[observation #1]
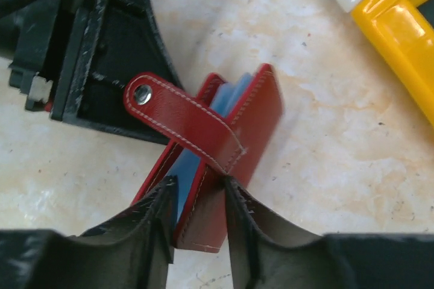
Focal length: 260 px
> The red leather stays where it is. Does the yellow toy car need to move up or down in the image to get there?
down
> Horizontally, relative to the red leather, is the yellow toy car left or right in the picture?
right
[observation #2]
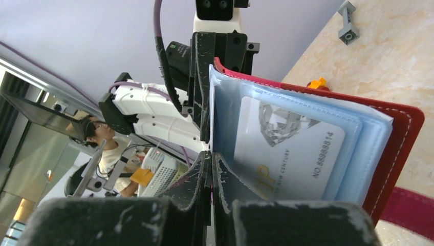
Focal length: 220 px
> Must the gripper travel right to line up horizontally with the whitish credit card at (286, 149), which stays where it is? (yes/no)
yes
